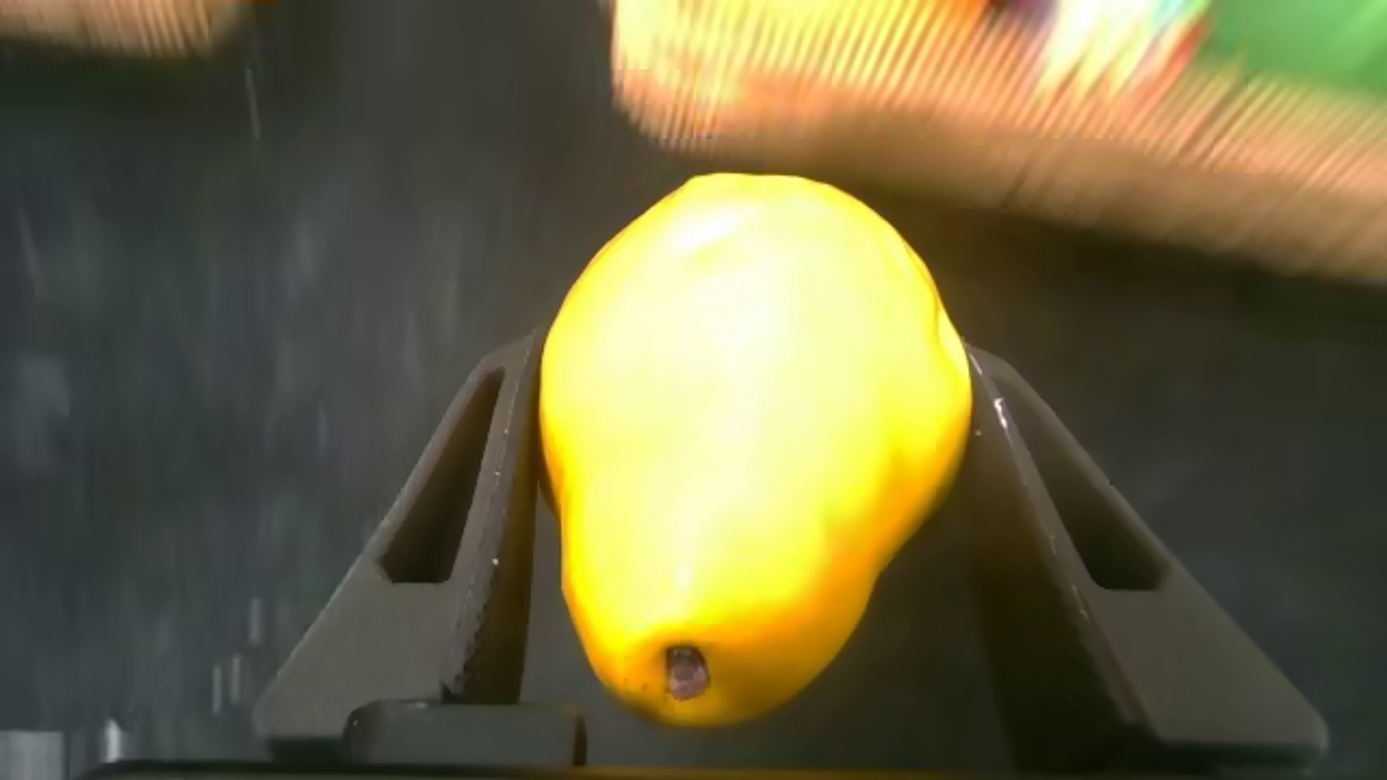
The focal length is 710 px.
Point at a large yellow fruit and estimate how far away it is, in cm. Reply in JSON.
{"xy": [753, 380], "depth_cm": 8.9}
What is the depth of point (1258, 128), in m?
0.16
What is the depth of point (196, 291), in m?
0.21
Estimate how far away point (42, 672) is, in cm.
21.2
